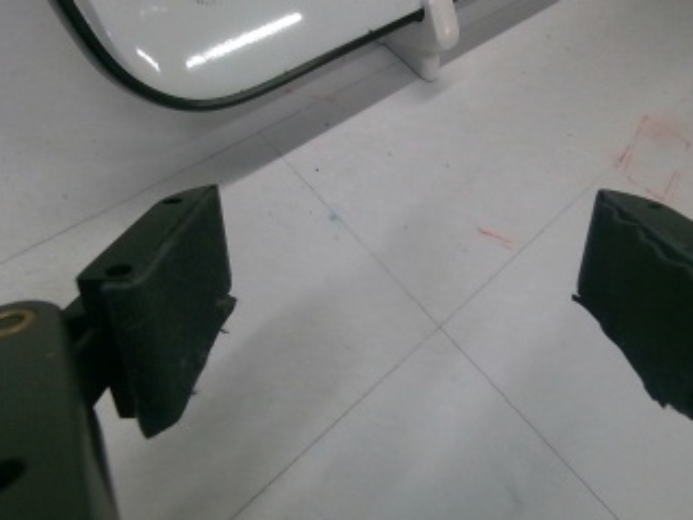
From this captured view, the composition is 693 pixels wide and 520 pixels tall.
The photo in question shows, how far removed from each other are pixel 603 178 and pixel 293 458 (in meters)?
0.16

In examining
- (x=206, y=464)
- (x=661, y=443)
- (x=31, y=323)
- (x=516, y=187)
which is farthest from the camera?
(x=516, y=187)

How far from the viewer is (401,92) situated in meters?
0.19

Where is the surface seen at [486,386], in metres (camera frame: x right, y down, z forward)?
(0.043, 0.039, 0.141)

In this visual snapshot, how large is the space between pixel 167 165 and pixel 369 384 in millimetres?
97

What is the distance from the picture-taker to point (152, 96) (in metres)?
0.13

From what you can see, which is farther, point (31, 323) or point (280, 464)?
point (280, 464)

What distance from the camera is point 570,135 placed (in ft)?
0.65

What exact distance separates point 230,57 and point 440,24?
0.08 metres

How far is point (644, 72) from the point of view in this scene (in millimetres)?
226

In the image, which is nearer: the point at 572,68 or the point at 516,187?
the point at 516,187

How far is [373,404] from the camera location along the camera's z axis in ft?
0.44

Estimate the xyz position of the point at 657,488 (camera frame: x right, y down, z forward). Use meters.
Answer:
(0.094, 0.069, 0.135)

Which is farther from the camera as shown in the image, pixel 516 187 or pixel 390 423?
pixel 516 187

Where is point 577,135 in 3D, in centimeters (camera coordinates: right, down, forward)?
(10.0, -5.4, 19.8)

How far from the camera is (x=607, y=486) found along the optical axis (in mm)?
133

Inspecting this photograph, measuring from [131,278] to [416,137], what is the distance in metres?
0.14

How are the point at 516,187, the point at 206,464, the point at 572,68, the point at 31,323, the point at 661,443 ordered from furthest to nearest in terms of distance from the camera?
the point at 572,68 → the point at 516,187 → the point at 661,443 → the point at 206,464 → the point at 31,323

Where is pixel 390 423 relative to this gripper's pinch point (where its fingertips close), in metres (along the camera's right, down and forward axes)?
(0.001, 0.051, 0.025)

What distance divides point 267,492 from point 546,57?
0.22 metres

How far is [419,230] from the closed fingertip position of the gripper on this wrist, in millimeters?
58

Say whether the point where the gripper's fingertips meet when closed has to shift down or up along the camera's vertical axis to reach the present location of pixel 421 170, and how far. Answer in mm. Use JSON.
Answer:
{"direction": "up", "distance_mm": 29}

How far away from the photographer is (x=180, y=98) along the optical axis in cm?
13.4

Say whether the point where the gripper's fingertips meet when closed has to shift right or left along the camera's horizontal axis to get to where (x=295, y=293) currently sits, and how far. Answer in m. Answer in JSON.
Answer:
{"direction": "left", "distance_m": 0.027}

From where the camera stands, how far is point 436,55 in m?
0.19

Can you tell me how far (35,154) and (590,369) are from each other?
19.1cm

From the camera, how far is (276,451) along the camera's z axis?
0.410 ft
